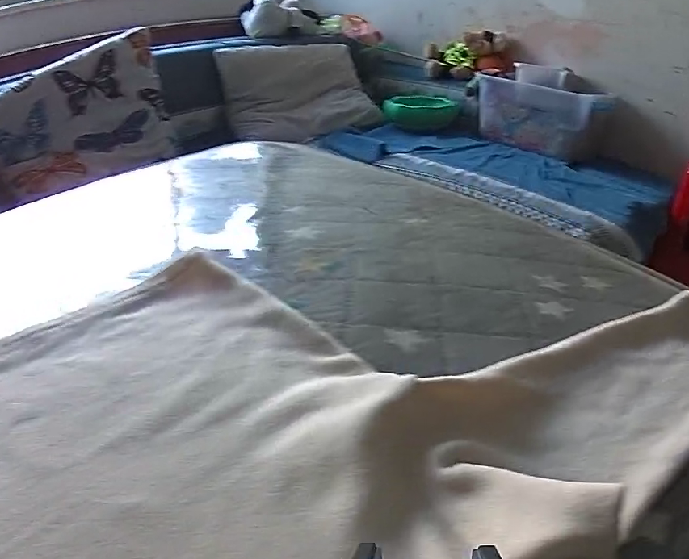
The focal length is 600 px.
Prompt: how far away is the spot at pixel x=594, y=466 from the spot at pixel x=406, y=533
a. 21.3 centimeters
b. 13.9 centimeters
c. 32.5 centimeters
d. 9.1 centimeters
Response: d

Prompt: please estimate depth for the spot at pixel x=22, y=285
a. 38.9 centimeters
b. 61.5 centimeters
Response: a

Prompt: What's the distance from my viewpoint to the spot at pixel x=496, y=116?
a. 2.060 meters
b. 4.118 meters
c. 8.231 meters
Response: a

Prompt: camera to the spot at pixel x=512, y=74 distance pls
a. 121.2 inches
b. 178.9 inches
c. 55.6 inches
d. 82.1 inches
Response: d

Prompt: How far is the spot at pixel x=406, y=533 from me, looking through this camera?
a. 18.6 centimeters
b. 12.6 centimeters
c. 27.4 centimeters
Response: a

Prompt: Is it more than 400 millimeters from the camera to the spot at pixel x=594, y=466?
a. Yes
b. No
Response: b

